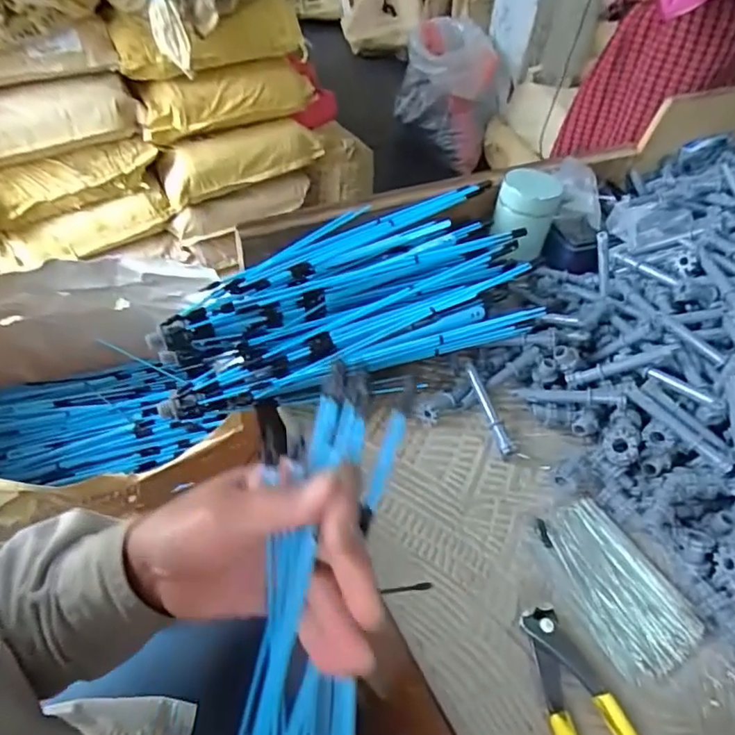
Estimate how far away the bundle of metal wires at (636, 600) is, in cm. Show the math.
Edges: (551, 517), (680, 665)
Physical size: about 14.7 cm
Apparent size = sqrt((680 - 551)^2 + (665 - 517)^2) = 196 px
Focal length: about 560 px
Distance = focal length * physical size / apparent size = 560 * 14.7 / 196 = 42.0 cm
